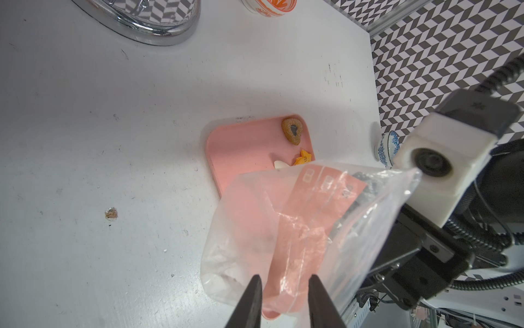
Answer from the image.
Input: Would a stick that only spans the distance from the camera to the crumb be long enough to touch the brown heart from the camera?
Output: no
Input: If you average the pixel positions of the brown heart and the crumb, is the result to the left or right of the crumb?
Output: right
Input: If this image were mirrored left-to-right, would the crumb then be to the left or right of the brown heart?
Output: right
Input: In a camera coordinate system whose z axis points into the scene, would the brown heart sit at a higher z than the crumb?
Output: yes
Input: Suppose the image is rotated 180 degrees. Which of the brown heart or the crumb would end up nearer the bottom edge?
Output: the brown heart
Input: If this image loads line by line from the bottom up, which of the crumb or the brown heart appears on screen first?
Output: the crumb
